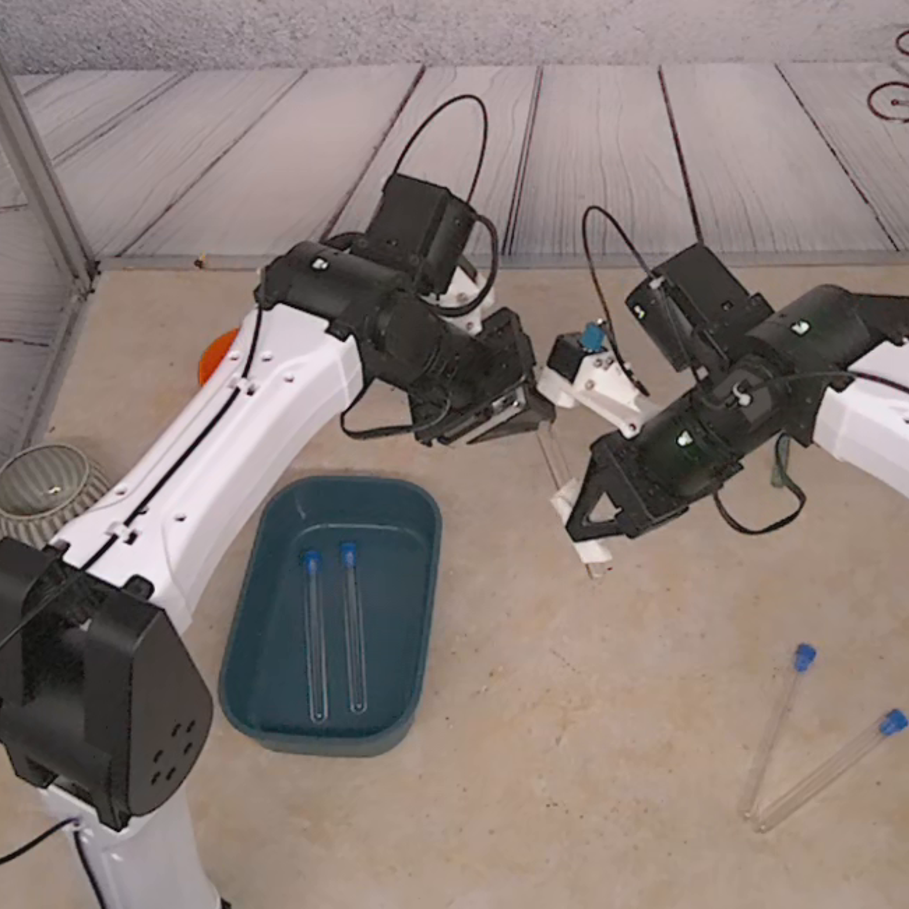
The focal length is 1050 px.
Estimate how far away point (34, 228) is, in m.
1.191
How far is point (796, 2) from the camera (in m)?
1.030
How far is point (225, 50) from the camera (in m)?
1.067
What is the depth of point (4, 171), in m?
1.131
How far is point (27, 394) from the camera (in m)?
1.170
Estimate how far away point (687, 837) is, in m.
0.827
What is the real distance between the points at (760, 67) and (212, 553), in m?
0.792
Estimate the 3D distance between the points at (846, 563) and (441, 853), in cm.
44.0
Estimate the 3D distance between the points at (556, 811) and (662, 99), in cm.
69.6
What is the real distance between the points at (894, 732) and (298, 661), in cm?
50.6
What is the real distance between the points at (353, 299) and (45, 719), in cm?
25.6
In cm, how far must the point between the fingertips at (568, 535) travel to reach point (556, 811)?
24.4
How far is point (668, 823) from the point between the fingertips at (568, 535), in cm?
26.1
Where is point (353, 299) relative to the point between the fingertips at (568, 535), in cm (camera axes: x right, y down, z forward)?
-12.8, -16.5, -18.1
